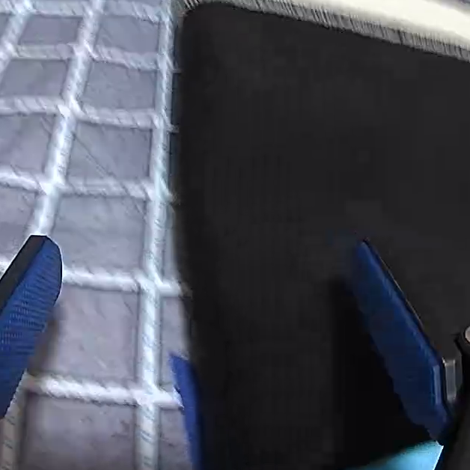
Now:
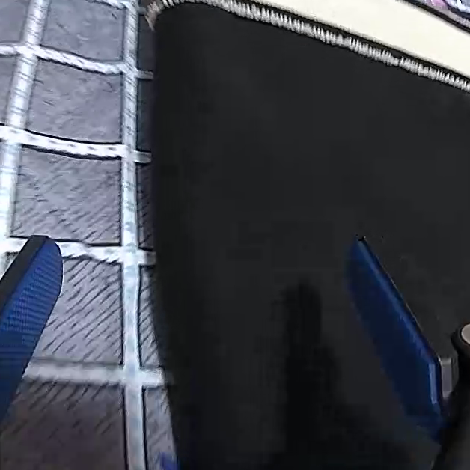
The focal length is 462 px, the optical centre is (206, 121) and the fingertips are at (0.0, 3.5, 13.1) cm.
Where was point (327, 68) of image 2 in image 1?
[339, 51]
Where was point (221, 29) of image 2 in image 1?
[236, 23]
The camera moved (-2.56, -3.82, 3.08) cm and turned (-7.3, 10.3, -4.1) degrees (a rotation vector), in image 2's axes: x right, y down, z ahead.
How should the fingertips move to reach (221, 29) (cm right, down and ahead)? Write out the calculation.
In image 1: (236, 23)
Lens distortion: small
With the camera's turn undone = (236, 23) rotated by (7.3, -10.3, 4.1) degrees = (162, -42)
Shift in y = -42 - 29 = -71 px
Pixels from centre = -42 - 121 = -163 px
Depth = (focal length × move down - pixels from centre × move ahead) / shift = (462 × (-3.82) - (-163) × 3.08) / (-71) = (-1764.84 - (-502.04)) / (-71) = -1262.8 / (-71) = 17.8 cm
Right of the camera = (x - centre x) × depth / focal length = (221 - 206) × 17.8 / 462 = 0.6 cm
Down from the camera = (y - centre y) × depth / focal length = (29 - 121) × 17.8 / 462 = -3.5 cm
From the fingertips = (right, down, depth) - fingertips = (0.6, -3.5, 17.8) - (0.0, 3.5, 13.1) = (0.6, -7.0, 4.7) cm
Between the fingers? no
